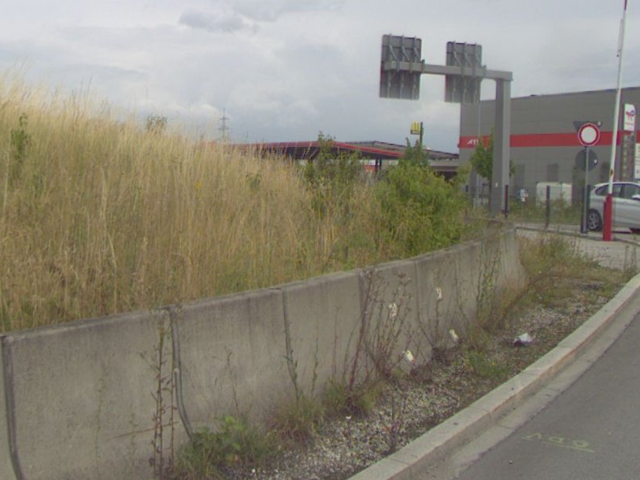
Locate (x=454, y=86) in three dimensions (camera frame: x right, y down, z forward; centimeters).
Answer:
(666, -759, 4139)

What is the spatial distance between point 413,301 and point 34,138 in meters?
5.46

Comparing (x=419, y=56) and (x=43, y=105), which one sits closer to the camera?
(x=43, y=105)

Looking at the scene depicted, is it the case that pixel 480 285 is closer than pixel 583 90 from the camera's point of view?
Yes

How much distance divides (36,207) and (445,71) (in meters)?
36.3

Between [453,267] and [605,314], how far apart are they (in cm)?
218

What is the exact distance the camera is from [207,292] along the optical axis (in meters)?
6.45

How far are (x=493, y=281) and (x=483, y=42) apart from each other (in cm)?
3702

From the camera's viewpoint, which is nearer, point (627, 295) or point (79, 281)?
point (79, 281)

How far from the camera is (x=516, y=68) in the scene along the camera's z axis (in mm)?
42458

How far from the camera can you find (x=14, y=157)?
764 cm

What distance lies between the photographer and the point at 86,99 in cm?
959

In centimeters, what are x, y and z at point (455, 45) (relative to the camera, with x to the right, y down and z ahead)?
(670, -963, 4136)

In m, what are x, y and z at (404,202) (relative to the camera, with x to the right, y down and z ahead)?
(0.90, -0.41, 9.01)

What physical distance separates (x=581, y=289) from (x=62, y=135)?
6.41 m

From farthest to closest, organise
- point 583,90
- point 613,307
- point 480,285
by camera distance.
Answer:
point 583,90
point 613,307
point 480,285

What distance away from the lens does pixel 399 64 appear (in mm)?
38646

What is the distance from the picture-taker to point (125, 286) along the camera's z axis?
513 centimetres

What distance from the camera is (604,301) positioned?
31.8 ft

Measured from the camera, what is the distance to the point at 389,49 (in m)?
39.2

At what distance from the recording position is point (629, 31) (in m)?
20.8

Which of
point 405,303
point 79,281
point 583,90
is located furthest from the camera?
point 583,90

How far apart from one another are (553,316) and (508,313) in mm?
1028
